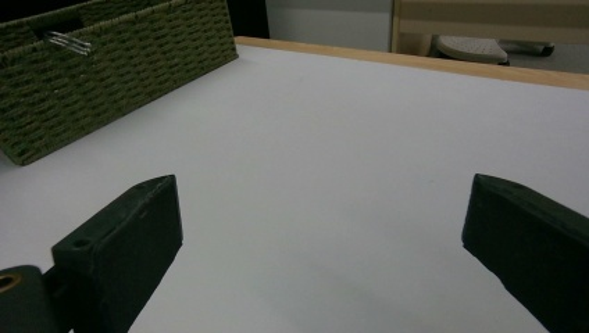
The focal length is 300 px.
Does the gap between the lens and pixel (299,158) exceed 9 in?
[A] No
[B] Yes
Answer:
[B]
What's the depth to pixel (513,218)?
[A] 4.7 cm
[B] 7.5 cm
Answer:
[B]
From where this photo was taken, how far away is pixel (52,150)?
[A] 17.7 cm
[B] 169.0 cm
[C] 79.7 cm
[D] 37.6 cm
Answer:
[D]
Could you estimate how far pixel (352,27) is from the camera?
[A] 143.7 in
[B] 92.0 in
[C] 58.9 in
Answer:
[C]
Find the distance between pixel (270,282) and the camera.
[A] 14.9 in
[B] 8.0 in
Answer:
[B]
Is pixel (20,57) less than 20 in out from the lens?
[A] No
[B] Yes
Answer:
[B]
